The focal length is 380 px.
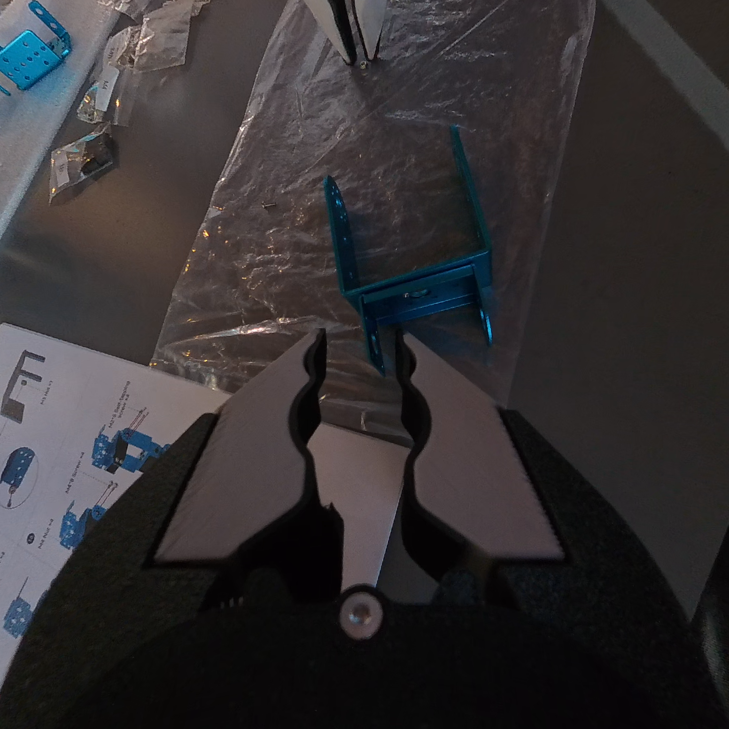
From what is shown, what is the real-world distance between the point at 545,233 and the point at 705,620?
0.134 m

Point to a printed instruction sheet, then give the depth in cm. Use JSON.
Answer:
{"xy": [38, 432], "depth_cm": 21.5}

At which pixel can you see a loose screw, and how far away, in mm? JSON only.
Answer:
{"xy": [268, 205], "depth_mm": 201}

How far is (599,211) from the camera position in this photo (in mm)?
144

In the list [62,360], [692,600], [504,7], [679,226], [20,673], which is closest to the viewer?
[20,673]

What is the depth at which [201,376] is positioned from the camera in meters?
0.187

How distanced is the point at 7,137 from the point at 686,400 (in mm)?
471

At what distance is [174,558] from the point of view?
6.2cm

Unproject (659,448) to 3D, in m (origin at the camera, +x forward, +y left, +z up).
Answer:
(0.119, -0.093, -0.027)

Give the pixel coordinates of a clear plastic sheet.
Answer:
(306, 139)

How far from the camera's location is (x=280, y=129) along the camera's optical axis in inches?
8.37

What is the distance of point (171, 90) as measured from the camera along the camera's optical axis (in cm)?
25.7

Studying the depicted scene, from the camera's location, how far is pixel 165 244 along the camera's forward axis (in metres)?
0.221

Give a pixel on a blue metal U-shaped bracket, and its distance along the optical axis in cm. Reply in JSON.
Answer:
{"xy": [418, 298], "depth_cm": 14.3}

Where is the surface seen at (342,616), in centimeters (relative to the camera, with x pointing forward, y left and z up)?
(5.1, 0.3, -3.5)

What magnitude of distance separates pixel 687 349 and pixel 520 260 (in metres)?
0.063

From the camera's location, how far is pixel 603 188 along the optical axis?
14.6cm

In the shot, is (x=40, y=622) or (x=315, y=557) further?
(x=315, y=557)

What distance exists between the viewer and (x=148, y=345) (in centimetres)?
20.5

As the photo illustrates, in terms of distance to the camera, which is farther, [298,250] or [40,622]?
[298,250]

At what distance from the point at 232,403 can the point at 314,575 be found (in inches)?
3.33
